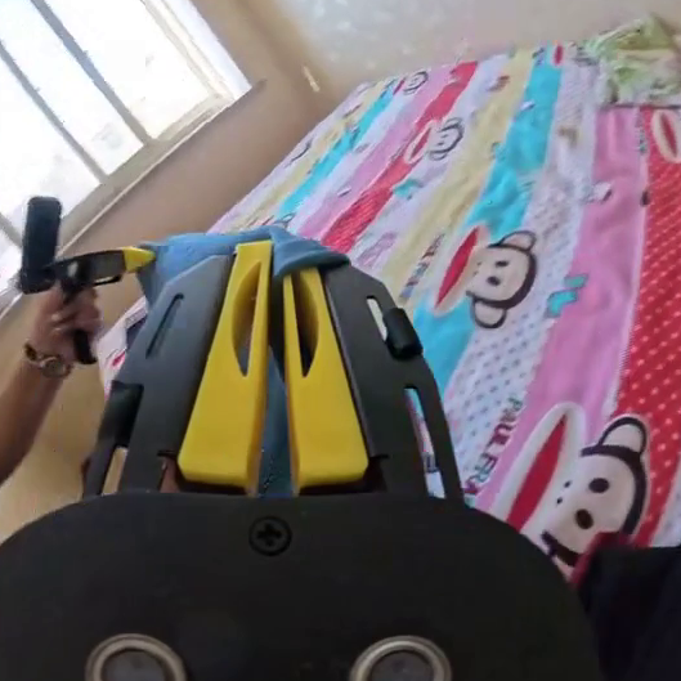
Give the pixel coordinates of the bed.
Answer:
[628, 246]

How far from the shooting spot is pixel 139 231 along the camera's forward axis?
1.330 metres

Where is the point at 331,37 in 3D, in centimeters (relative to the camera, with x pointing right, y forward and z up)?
(2.3, 122.6, 130.4)

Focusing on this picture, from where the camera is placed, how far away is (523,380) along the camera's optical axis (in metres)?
0.438

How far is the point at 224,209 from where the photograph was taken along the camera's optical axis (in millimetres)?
1532

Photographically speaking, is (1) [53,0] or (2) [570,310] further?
(1) [53,0]

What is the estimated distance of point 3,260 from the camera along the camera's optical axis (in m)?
1.067

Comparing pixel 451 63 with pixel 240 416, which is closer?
pixel 240 416

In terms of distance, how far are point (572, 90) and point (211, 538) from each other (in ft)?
3.476

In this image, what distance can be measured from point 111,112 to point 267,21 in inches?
35.80

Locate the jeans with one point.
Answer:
[218, 245]

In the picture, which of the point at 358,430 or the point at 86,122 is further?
the point at 86,122

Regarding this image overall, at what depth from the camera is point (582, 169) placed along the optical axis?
1.801 ft

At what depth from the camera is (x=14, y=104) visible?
877 mm

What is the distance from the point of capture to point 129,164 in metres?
1.308

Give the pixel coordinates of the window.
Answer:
(12, 103)

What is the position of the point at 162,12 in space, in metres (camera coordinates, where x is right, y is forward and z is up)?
(-0.819, 1.126, 1.593)

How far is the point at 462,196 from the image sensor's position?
66.4 centimetres

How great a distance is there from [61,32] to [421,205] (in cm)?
174.8

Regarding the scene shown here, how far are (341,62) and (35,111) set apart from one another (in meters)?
1.434
